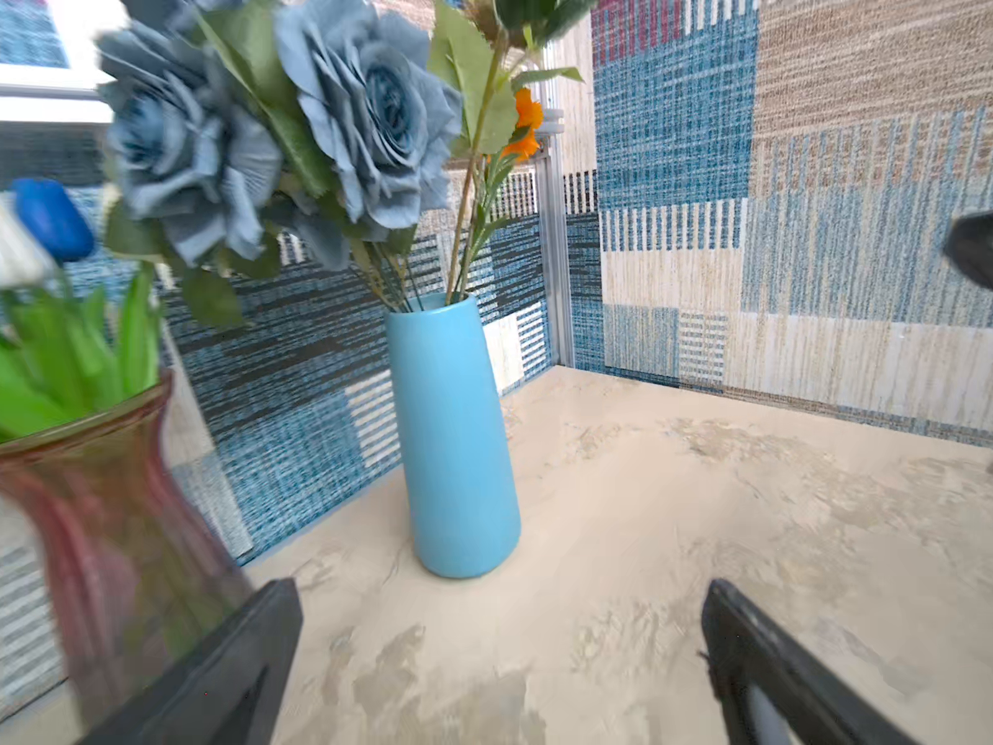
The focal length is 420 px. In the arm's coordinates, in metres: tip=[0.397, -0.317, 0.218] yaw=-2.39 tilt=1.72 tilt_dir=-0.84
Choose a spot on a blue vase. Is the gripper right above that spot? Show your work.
Blue vase: at (464, 508)
Where the gripper would land: below the picture
Gap right in the picture ~ -0.041 m
Gap up in the picture ~ 0.208 m
Picture right, in the arm's axes = (cos(yaw), sin(yaw)) = (cos(-2.39), sin(-2.39)) = (-0.731, -0.683)
Picture up, in the arm's axes = (-sin(yaw), cos(yaw)) = (0.683, -0.731)
Move = gap right * picture right + gap up * picture up = -0.041 * (-0.731, -0.683) + 0.208 * (0.683, -0.731) = (0.172, -0.124) m
New position = tip + move = (0.397, -0.317) + (0.172, -0.124) = (0.569, -0.441) m
Distance to move = sqrt(0.172**2 + (-0.124)**2) = 0.212 m
Lined up (within 0.02 m)? 0.212 >= 0.02, so no
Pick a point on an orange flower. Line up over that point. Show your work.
Orange flower: at (530, 110)
Where the gripper would land: below the picture
Gap right in the picture ~ 0.059 m
Gap up in the picture ~ 0.343 m
Picture right, in the arm's axes = (cos(yaw), sin(yaw)) = (cos(-2.39), sin(-2.39)) = (-0.731, -0.683)
Picture up, in the arm's axes = (-sin(yaw), cos(yaw)) = (0.683, -0.731)
Move = gap right * picture right + gap up * picture up = 0.059 * (-0.731, -0.683) + 0.343 * (0.683, -0.731) = (0.191, -0.291) m
New position = tip + move = (0.397, -0.317) + (0.191, -0.291) = (0.588, -0.608) m
Distance to move = sqrt(0.191**2 + (-0.291)**2) = 0.348 m
Lined up to begin with (within 0.02 m)? 0.348 >= 0.02, so no
